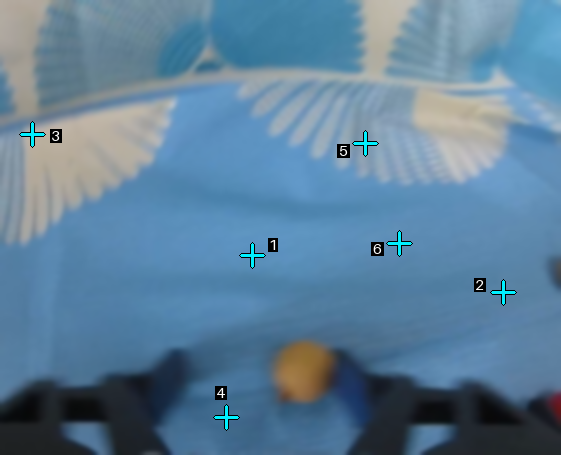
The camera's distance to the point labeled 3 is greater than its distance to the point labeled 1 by 1.6 inches.
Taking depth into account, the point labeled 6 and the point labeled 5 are 3.1 inches apart.
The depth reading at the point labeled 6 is 7.6 inches.
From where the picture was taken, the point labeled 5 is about 9.3 inches away.
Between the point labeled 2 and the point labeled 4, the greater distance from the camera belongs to the point labeled 2.
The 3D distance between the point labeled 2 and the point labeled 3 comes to 13.3 inches.
